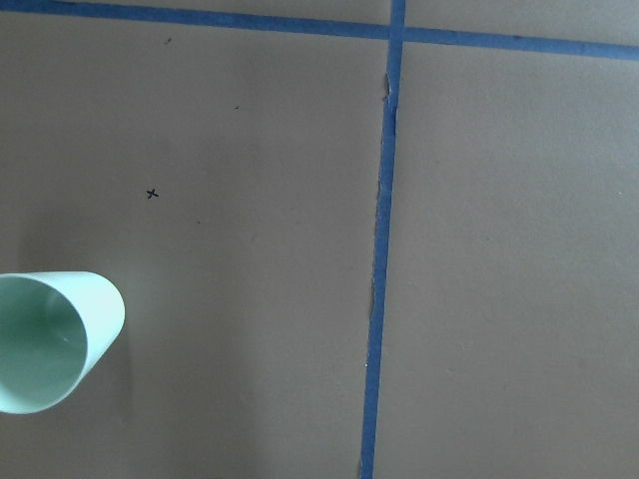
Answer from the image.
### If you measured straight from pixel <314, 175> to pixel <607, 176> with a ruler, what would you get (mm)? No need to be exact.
About 219 mm.

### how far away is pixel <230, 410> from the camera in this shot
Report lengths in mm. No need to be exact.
About 337 mm.

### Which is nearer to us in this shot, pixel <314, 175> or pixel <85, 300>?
Pixel <85, 300>.

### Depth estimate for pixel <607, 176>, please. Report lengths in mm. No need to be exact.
About 344 mm.

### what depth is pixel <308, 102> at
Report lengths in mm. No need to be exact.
About 328 mm.

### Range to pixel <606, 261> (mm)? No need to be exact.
About 348 mm.

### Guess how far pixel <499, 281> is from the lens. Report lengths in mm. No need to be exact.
About 344 mm.

